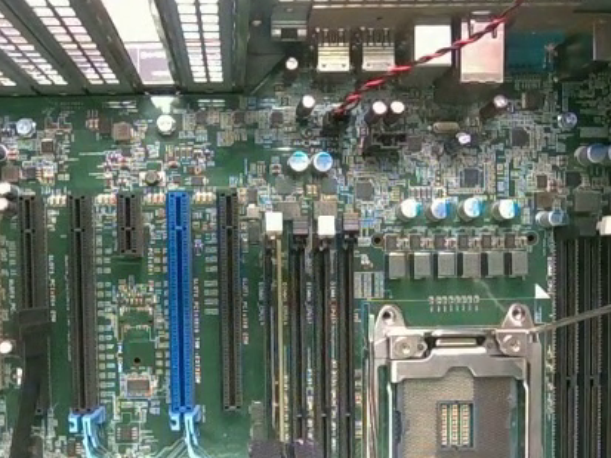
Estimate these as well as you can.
<question>What's the distance from my viewpoint to the steel-framed socket at (456, 424)? Roughly is fine.</question>
<answer>10 inches</answer>
<question>Camera-to-surface at (336, 228) range? Roughly is fine.</question>
<answer>10 inches</answer>
<question>Can you tell how far the surface at (119, 349) is from the camera? Roughly is fine.</question>
<answer>9 inches</answer>
<question>Check whether the distance from the camera to the surface at (323, 414) is below 20 inches. Reply YES or NO.</question>
<answer>YES</answer>
<question>If you measured straight from the surface at (125, 389) to the steel-framed socket at (456, 424) with a ruler, what would you get? Roughly is fine.</question>
<answer>6 inches</answer>
<question>Give me the depth of the surface at (125, 389). Roughly is fine.</question>
<answer>9 inches</answer>
<question>What's the camera's distance to the surface at (367, 151)? Roughly is fine.</question>
<answer>10 inches</answer>
